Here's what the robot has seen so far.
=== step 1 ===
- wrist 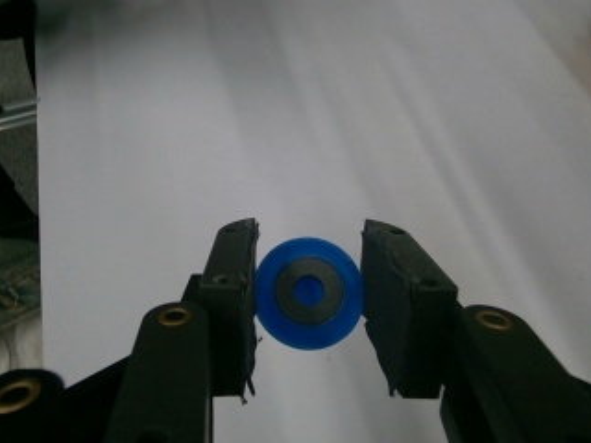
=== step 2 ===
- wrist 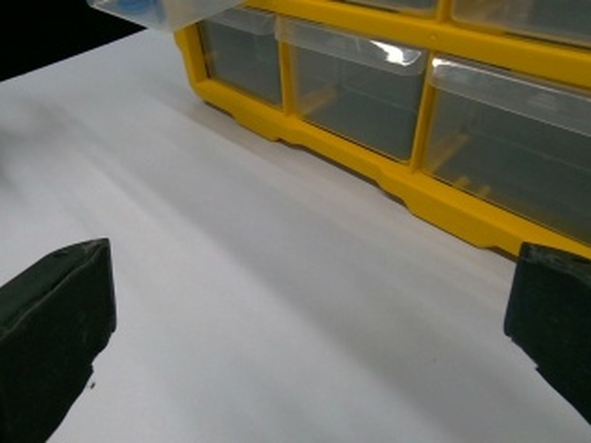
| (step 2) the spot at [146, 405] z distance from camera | 19.4cm |
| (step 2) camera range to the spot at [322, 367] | 20.4cm |
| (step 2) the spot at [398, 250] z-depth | 25.8cm |
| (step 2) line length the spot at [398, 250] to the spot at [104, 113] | 34.6cm |
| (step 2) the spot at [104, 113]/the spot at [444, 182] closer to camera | The spot at [444, 182] |
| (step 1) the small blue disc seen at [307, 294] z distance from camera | 8.5cm |
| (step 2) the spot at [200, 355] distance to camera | 21.2cm |
